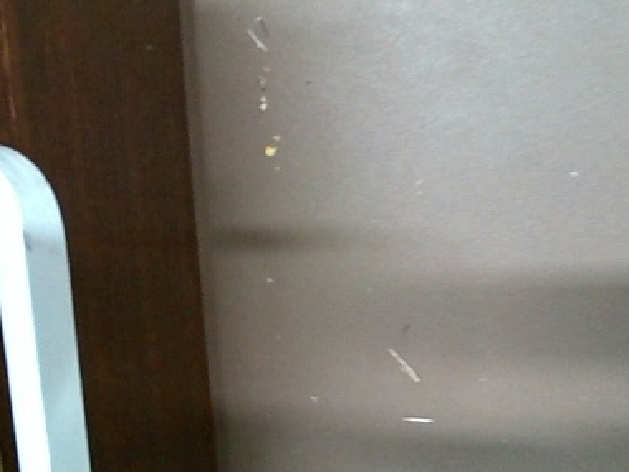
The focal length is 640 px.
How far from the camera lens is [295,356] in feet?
0.879

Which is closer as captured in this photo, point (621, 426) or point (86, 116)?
point (86, 116)

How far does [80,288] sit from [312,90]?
117mm

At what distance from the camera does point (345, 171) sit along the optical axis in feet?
0.823

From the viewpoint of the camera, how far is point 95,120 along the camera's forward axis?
201 millimetres

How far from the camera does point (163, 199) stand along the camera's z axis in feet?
0.787

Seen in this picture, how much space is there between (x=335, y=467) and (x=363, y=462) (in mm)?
13

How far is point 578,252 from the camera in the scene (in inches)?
8.99

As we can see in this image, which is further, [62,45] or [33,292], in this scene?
[62,45]

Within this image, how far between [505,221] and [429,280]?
0.118 feet

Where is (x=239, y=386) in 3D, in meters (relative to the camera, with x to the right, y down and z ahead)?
(-0.033, 0.066, 0.278)

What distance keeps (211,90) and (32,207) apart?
0.154 m

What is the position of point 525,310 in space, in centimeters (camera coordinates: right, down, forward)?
(7.7, 2.7, 23.7)

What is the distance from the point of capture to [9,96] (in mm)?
165

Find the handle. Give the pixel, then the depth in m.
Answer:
(33, 343), 0.119 m

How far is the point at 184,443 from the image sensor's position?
0.251 m

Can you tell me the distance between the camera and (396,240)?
0.248m

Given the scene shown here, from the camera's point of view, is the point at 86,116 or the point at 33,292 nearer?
the point at 33,292
